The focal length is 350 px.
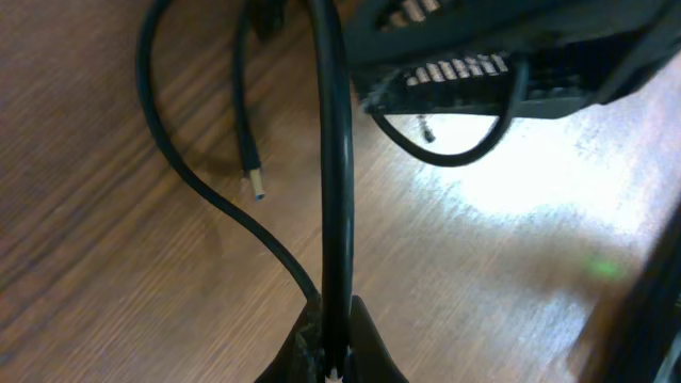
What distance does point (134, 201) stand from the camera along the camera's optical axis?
163mm

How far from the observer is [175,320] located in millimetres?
169

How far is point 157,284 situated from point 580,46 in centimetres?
19.8

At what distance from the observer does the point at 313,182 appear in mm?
189

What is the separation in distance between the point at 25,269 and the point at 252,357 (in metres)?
0.110

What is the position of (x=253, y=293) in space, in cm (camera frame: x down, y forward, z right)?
(5.3, 18.0, -4.5)

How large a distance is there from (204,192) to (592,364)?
30.1 centimetres

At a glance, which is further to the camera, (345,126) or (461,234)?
(461,234)

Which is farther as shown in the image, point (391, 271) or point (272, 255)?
point (391, 271)

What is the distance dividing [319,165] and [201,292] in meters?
0.088

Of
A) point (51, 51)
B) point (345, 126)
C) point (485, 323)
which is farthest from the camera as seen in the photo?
point (485, 323)

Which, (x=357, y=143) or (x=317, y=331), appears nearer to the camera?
(x=317, y=331)

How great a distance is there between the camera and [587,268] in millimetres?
254

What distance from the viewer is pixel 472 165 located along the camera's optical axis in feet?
0.724

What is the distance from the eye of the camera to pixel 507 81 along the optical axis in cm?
12.2

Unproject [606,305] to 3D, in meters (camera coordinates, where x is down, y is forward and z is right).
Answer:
(0.087, 0.261, 0.204)

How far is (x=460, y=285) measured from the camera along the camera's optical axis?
0.219 m

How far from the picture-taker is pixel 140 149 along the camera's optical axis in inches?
6.41

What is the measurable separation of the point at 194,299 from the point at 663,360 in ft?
1.042

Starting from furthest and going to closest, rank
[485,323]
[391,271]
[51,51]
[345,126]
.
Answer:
[485,323] > [391,271] > [51,51] > [345,126]

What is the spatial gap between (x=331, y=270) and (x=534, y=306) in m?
0.224

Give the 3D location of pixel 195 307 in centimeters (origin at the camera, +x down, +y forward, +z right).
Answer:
(5.8, 17.2, -7.2)

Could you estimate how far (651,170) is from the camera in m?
0.275
